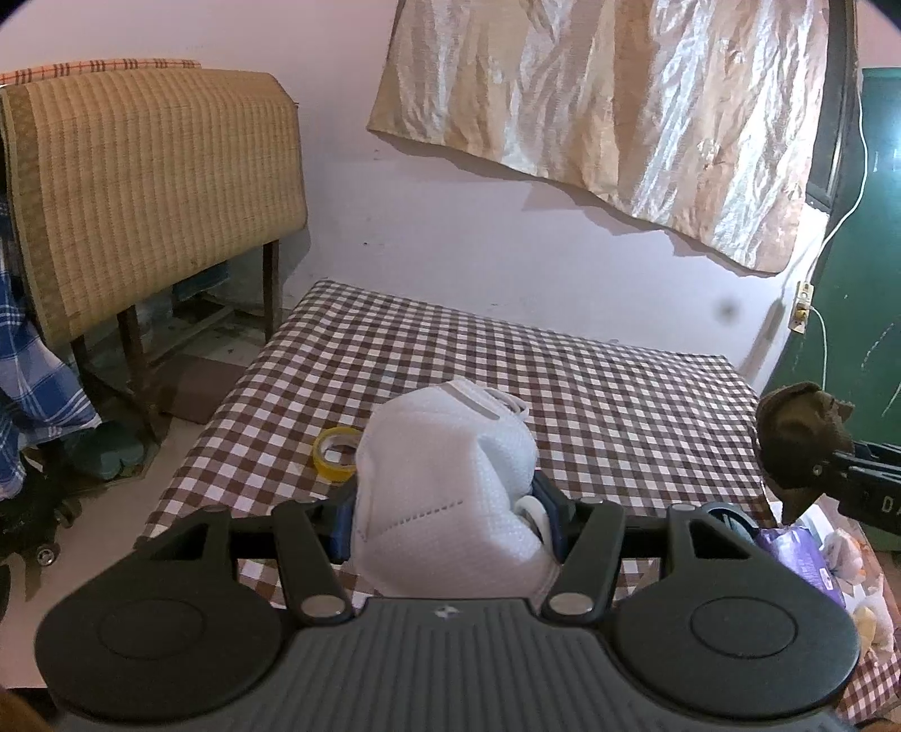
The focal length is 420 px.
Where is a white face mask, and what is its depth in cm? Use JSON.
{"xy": [444, 484], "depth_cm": 10.8}
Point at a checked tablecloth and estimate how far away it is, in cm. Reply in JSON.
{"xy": [618, 405], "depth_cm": 58.1}
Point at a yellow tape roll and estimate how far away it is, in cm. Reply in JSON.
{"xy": [335, 454], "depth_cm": 41.4}
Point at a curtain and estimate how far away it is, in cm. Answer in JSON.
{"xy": [618, 101], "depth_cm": 85.5}
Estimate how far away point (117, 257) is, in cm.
53.0
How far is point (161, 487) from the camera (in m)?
0.772
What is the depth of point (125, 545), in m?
0.627
